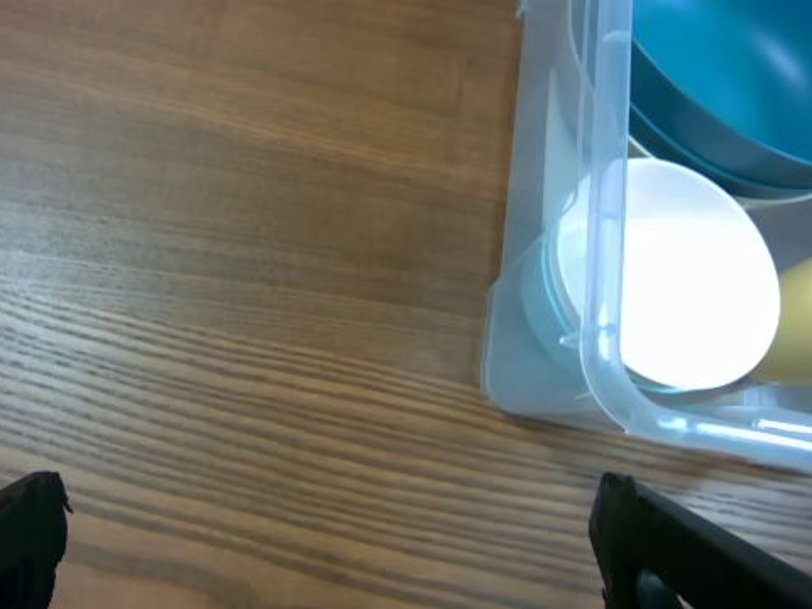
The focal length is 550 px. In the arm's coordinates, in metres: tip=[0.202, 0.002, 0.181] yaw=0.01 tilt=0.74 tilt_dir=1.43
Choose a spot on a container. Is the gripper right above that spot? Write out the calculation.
Container: at (713, 420)
Spot straight below the gripper: (276, 472)
Error right in the picture ≈ 0.139 m
Error up in the picture ≈ 0.021 m
Picture right, in the arm's axes = (cos(yaw), sin(yaw)) = (cos(0.01), sin(0.01)) = (1.000, 0.010)
Picture up, in the arm's axes = (-sin(yaw), cos(yaw)) = (-0.010, 1.000)
Move = error right × picture right + error up × picture up = 0.139 × (1.000, 0.010) + 0.021 × (-0.010, 1.000) = (0.139, 0.022) m
Target = tip + move = (0.202, 0.002) + (0.139, 0.022) = (0.341, 0.024) m
Distance to move = √(0.139² + 0.022²) = 0.141 m
Lined up (within 0.02 m)? 0.141 ≥ 0.02, so no
